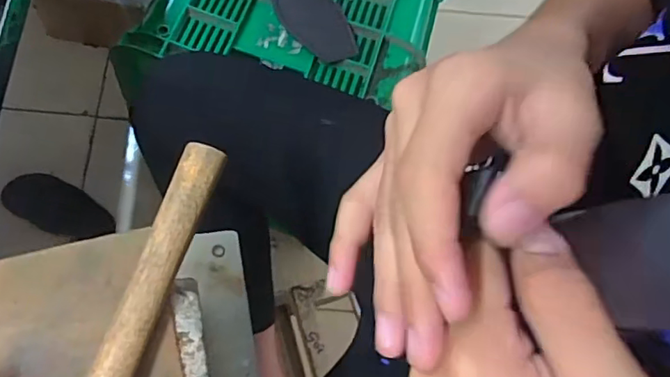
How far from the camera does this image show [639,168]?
0.311 meters

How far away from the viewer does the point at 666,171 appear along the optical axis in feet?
0.941

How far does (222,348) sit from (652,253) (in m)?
0.372

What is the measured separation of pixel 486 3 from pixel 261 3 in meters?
0.951

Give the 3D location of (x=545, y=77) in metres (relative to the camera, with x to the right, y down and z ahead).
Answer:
(0.077, -0.042, 0.212)

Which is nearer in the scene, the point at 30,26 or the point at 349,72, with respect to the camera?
the point at 349,72

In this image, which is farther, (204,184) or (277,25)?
(277,25)

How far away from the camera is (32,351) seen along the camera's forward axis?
30.4cm

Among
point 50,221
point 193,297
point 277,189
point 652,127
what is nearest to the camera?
point 652,127

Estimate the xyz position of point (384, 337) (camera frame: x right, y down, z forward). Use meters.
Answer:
(0.016, 0.053, 0.208)

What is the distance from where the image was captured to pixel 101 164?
114.4 cm

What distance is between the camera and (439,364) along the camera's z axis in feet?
0.627

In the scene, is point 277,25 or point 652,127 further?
point 277,25

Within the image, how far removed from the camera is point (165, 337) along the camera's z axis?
32.6cm

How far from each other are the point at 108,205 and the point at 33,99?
0.320 m

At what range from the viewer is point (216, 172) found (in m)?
0.351

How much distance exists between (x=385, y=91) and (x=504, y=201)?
0.537 meters

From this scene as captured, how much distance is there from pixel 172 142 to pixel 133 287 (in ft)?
0.892

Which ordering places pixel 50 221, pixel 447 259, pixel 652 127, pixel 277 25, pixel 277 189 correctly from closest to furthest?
pixel 447 259, pixel 652 127, pixel 277 189, pixel 277 25, pixel 50 221

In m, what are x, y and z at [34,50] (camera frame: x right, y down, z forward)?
(-0.725, -0.329, 1.165)

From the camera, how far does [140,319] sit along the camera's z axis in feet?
1.008

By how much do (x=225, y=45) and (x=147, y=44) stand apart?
0.103 m

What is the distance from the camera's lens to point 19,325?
30.5 cm
